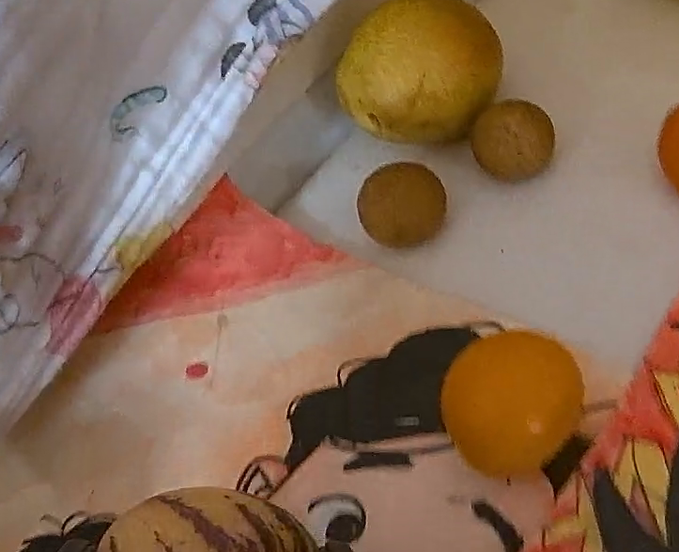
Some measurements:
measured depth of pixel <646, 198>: 203 millimeters
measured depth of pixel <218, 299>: 232 millimeters
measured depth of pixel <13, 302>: 167 millimeters
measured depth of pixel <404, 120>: 227 millimeters
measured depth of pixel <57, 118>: 160 millimeters
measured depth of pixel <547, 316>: 190 millimeters
